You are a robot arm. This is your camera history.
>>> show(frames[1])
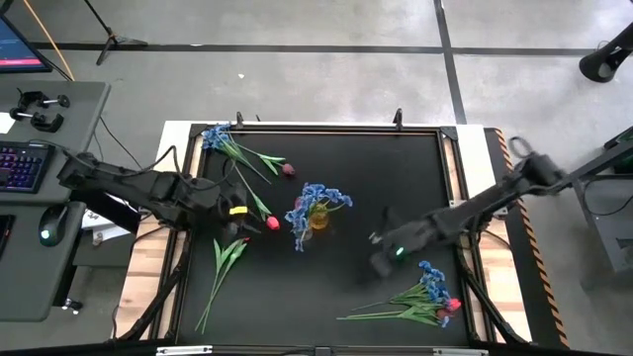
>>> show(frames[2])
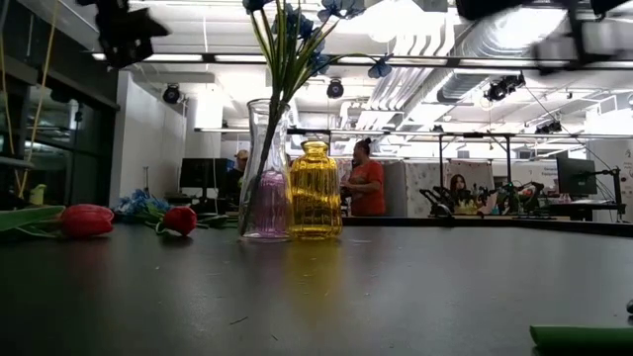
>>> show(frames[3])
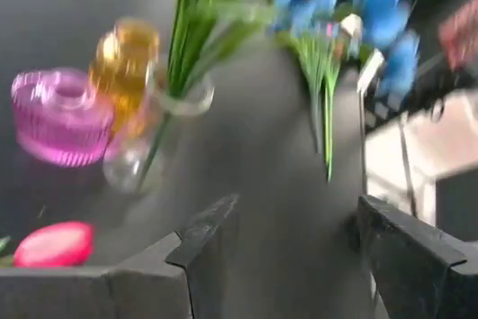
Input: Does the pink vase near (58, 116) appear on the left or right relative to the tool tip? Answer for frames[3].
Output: Left
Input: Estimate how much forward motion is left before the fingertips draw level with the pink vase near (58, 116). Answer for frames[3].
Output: 12.1 centimetres
